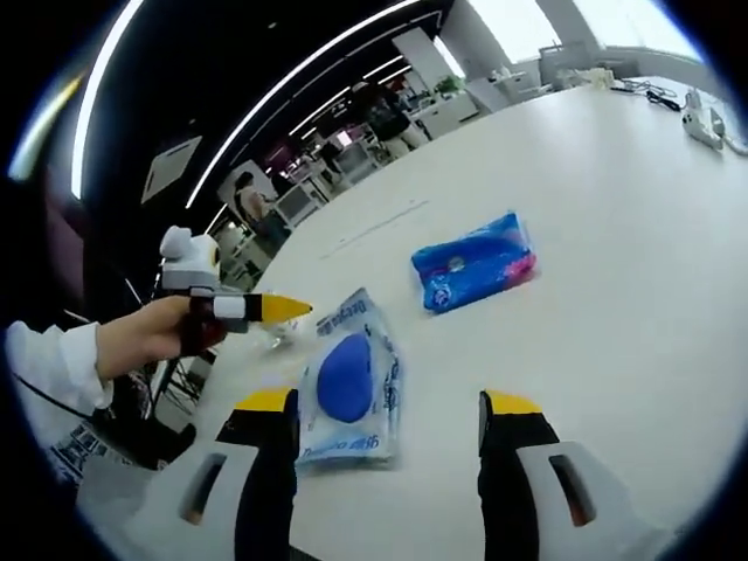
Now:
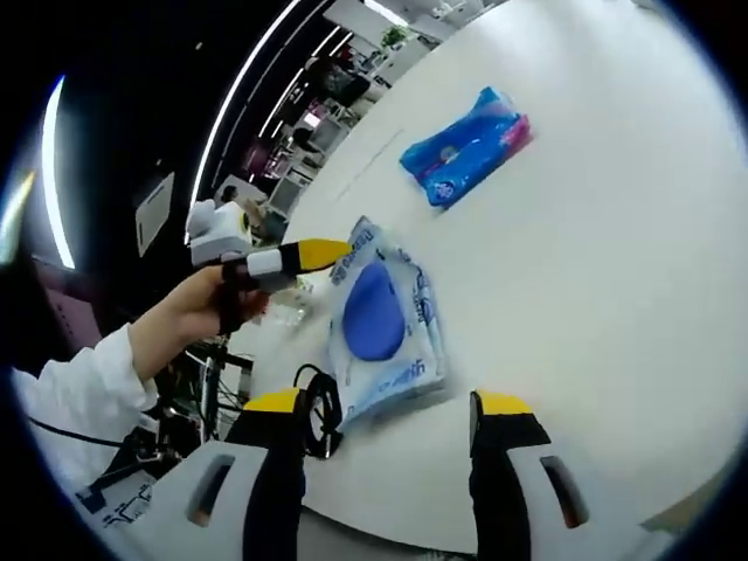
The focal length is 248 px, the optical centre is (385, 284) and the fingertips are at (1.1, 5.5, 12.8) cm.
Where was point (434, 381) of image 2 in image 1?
[383, 456]
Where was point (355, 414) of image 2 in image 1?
[310, 458]
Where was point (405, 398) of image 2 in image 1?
[356, 462]
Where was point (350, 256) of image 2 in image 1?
[340, 317]
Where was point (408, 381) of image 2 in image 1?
[362, 449]
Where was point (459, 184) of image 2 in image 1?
[456, 296]
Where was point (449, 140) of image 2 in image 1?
[459, 251]
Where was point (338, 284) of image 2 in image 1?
[322, 336]
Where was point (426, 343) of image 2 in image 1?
[384, 424]
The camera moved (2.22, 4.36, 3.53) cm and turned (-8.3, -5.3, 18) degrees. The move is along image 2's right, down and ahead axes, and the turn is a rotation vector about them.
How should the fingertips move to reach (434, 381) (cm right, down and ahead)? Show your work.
Match in image 1: (383, 456)
Lens distortion: too large to triangulate
Depth by eye ≈ 13.8 cm
Right of the camera ≈ 2.9 cm
Down from the camera ≈ 5.8 cm
From the fingertips = (right, down, depth) − fingertips = (2.9, 5.8, 13.8) − (1.1, 5.5, 12.8) = (1.8, 0.3, 1.0) cm
Between the fingers? maybe
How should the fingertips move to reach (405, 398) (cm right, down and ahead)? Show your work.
Match in image 1: (356, 462)
Lens distortion: too large to triangulate
Depth by eye ≈ 15.2 cm
Right of the camera ≈ 1.3 cm
Down from the camera ≈ 7.6 cm
From the fingertips = (right, down, depth) − fingertips = (1.3, 7.6, 15.2) − (1.1, 5.5, 12.8) = (0.2, 2.1, 2.4) cm
Between the fingers? no
